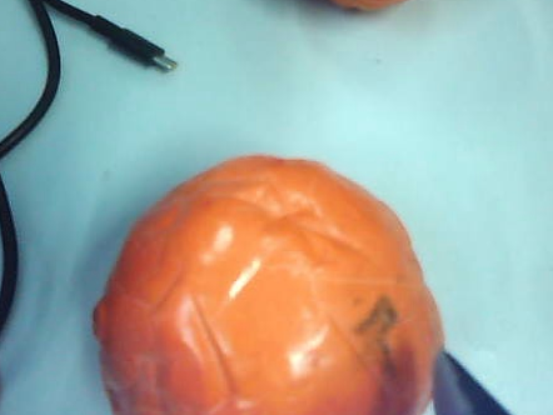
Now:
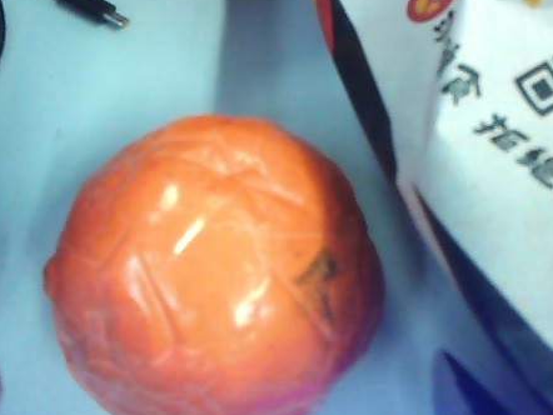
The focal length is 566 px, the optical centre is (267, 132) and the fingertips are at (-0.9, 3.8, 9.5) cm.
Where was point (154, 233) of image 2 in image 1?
[208, 275]
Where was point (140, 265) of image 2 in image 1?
[194, 309]
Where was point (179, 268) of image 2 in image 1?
[234, 313]
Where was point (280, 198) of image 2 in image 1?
[337, 241]
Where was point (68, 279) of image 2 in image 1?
[118, 321]
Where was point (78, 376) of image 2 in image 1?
out of view
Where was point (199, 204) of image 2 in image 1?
[254, 246]
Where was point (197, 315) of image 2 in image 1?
[252, 364]
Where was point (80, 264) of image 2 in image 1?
[132, 306]
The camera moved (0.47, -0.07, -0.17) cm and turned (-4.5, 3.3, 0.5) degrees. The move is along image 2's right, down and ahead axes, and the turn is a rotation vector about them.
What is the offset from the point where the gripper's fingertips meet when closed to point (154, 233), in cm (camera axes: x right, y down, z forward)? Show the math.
Same point in image 1: (208, 275)
Lens distortion: small
Without the rotation = (208, 275) rotated by (4.5, -3.3, -0.5) degrees = (177, 230)
Shift in x = 177 − 154 = 23 px
Pixels from centre = 177 − 267 = -90 px
Depth = (focal length × move right − pixels from centre × move ahead) / shift = (566 × 0.47 − (-90) × (-0.17)) / 23 = (266.02 − 15.3) / 23 = 250.72 / 23 = 10.9 cm
Right of the camera = (x − centre x) × depth / focal length = (154 − 267) × 10.9 / 566 = -2.2 cm
Down from the camera = (y − centre y) × depth / focal length = (233 − 132) × 10.9 / 566 = 1.9 cm
From the fingertips = (right, down, depth) − fingertips = (-2.2, 1.9, 10.9) − (-0.9, 3.8, 9.5) = (-1.3, -1.9, 1.4) cm
Between the fingers? no
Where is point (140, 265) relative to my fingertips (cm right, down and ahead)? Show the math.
Same point in image 1: (194, 309)
Lens distortion: small
Without the rotation = (194, 309) rotated by (4.5, -3.3, -0.5) degrees = (164, 263)
Shift in x = 164 − 140 = 24 px
Pixels from centre = 164 − 267 = -103 px
Depth = (focal length × move right − pixels from centre × move ahead) / shift = (566 × 0.47 − (-103) × (-0.17)) / 24 = (266.02 − 17.51) / 24 = 248.51 / 24 = 10.4 cm
Right of the camera = (x − centre x) × depth / focal length = (140 − 267) × 10.4 / 566 = -2.3 cm
Down from the camera = (y − centre y) × depth / focal length = (265 − 132) × 10.4 / 566 = 2.4 cm
From the fingertips = (right, down, depth) − fingertips = (-2.3, 2.4, 10.4) − (-0.9, 3.8, 9.5) = (-1.4, -1.4, 0.9) cm
Between the fingers? maybe
